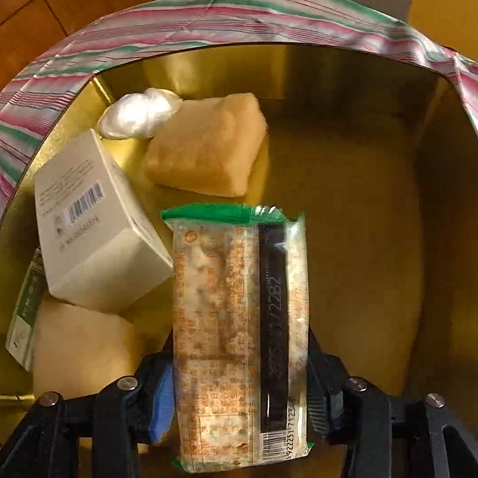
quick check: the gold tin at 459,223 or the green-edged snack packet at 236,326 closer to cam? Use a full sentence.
The nearer to the camera, of the gold tin at 459,223 and the green-edged snack packet at 236,326, is the green-edged snack packet.
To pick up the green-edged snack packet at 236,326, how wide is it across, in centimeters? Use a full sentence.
In reality, the green-edged snack packet at 236,326 is 4.7 cm wide.
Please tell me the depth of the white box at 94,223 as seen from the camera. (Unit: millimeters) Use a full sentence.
The distance between the lens and the white box at 94,223 is 107 mm.
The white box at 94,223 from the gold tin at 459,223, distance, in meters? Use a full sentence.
From the white box at 94,223 to the gold tin at 459,223 it is 0.186 m.
